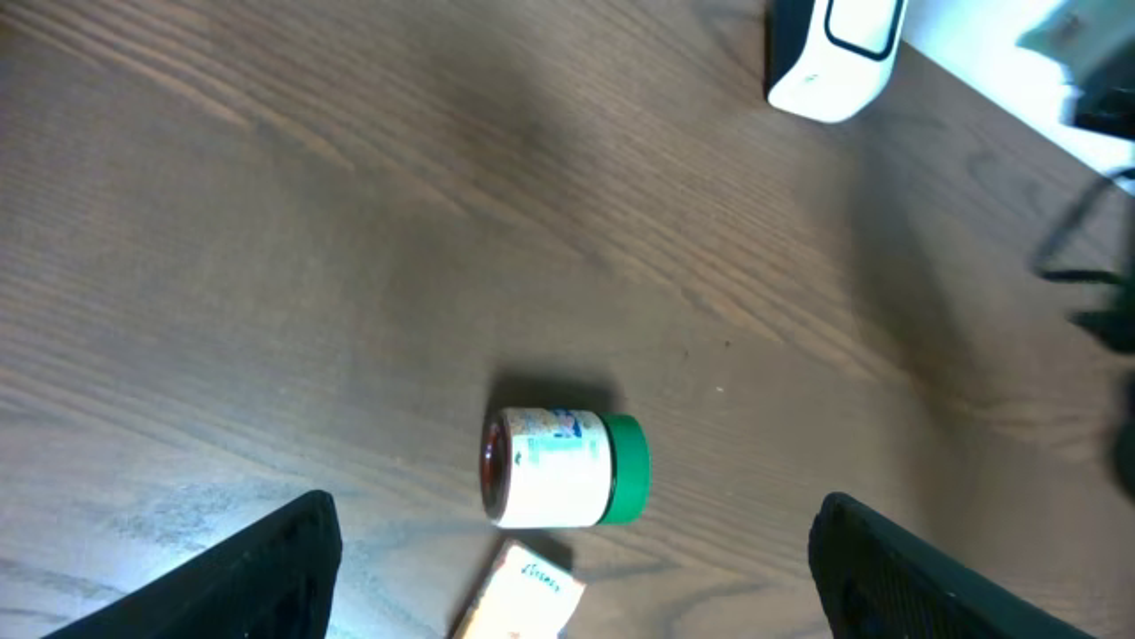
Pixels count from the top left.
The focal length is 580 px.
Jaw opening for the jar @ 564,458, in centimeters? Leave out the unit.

6.3

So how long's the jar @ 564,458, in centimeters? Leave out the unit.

9.9

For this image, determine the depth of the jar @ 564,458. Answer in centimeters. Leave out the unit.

30.8

